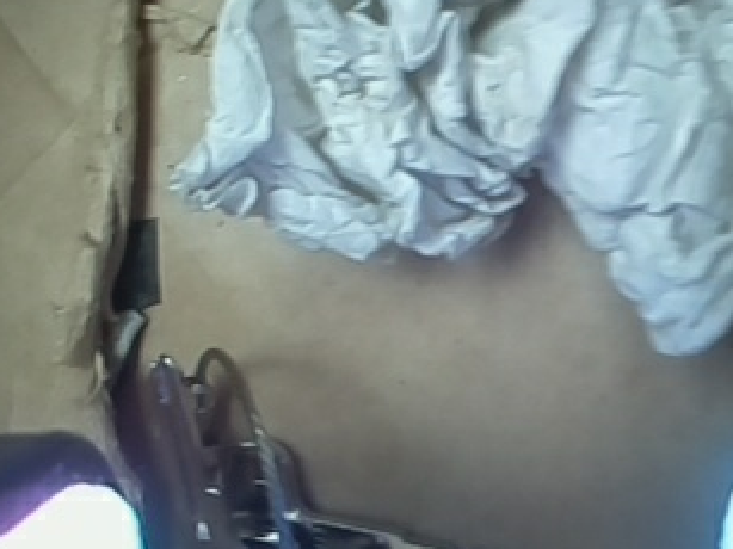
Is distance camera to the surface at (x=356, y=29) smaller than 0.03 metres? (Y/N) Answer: N
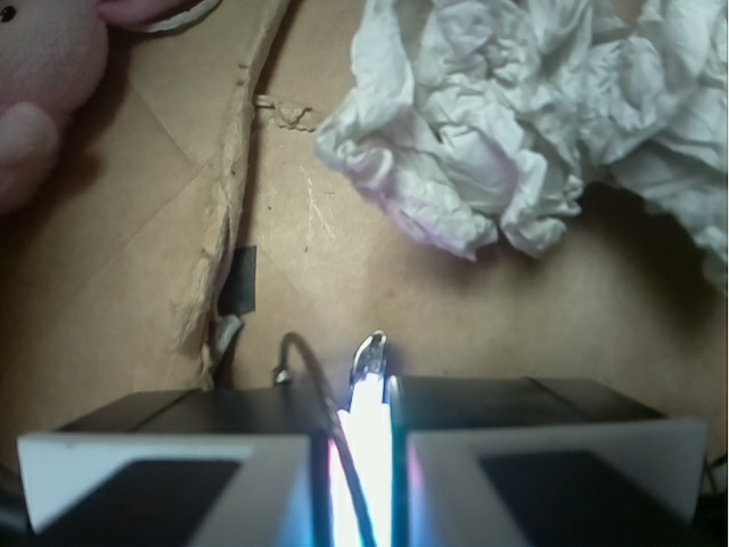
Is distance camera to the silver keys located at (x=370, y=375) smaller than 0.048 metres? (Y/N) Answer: N
